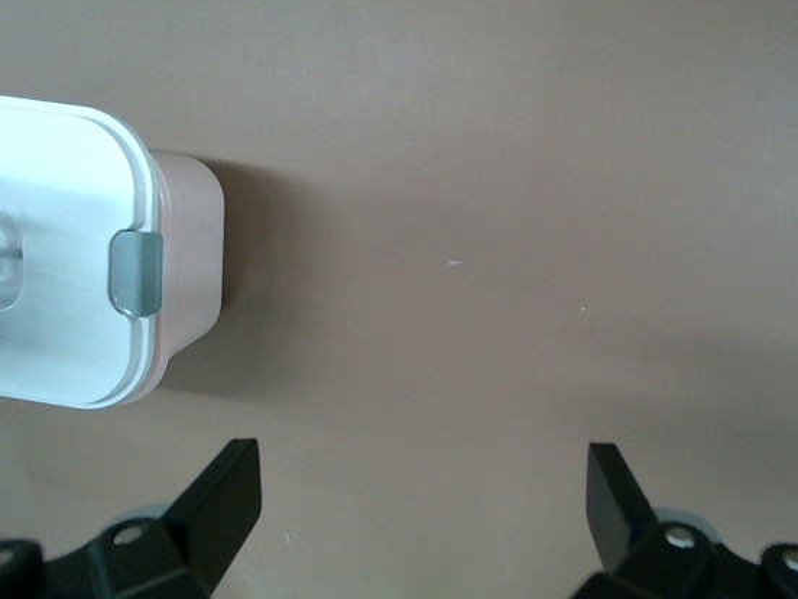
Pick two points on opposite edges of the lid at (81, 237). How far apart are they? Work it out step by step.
True span ≈ 24.9 cm
Opposite edges: (81, 107), (81, 407)
Span in the image = 407 − 107 = 300 px
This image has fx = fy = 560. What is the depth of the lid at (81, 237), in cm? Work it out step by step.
Depth = focal length × true span / span in the image = 560 × 24.9 / 300 = 46.5 cm
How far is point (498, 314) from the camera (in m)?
0.579
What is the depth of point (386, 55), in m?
0.555
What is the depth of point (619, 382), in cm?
57.3
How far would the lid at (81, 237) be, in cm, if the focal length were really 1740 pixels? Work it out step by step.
Depth = focal length × true span / span in the image = 1740 × 24.9 / 300 = 144.4 cm
